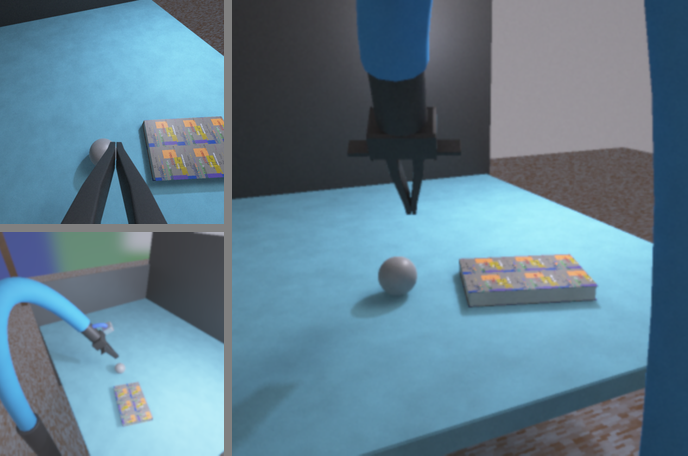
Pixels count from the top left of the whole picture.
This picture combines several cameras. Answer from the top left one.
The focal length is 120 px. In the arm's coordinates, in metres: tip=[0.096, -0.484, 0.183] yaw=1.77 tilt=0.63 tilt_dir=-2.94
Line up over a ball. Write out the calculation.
Ball: pixel (98, 150)
Going straight down, the gripper lands at: (115, 164)
Error right in the picture ≈ -0.031 m
Error up in the picture ≈ 0.018 m
Picture right, in the arm's axes = (cos(yaw), sin(yaw)) = (cos(1.77), sin(1.77)) = (-0.198, 0.980)
Picture up, in the arm's axes = (-sin(yaw), cos(yaw)) = (-0.980, -0.198)
Move = error right × picture right + error up × picture up = -0.031 × (-0.198, 0.980) + 0.018 × (-0.980, -0.198) = (-0.012, -0.034) m
New position = tip + move = (0.096, -0.484) + (-0.012, -0.034) = (0.084, -0.518) m
Length of the move = √((-0.012)² + (-0.034)²) = 0.036 m
Lined up before moving (within 0.02 m)? 0.036 ≥ 0.02, so no
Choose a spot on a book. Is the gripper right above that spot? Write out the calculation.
Book: pixel (185, 147)
Going straight down, the gripper lands at: (115, 164)
Error right in the picture ≈ 0.145 m
Error up in the picture ≈ 0.035 m
Picture right, in the arm's axes = (cos(yaw), sin(yaw)) = (cos(1.77), sin(1.77)) = (-0.198, 0.980)
Picture up, in the arm's axes = (-sin(yaw), cos(yaw)) = (-0.980, -0.198)
Move = error right × picture right + error up × picture up = 0.145 × (-0.198, 0.980) + 0.035 × (-0.980, -0.198) = (-0.063, 0.135) m
New position = tip + move = (0.096, -0.484) + (-0.063, 0.135) = (0.033, -0.349) m
Length of the move = √((-0.063)² + 0.135²) = 0.149 m
Lined up (within 0.02 m)? 0.149 ≥ 0.02, so no
